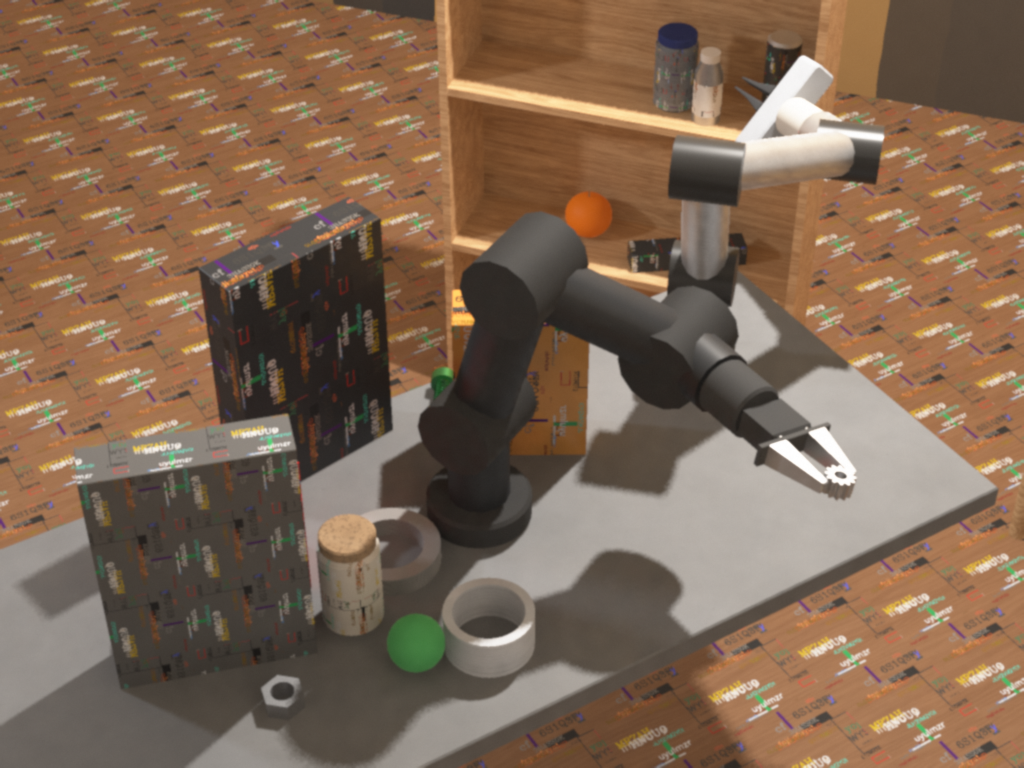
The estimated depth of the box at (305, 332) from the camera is 2.0m.
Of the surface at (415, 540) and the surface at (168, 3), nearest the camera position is the surface at (415, 540).
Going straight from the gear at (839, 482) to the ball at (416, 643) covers 0.5m.
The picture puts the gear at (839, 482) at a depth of 1.7m.
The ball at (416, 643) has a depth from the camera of 1.8m.
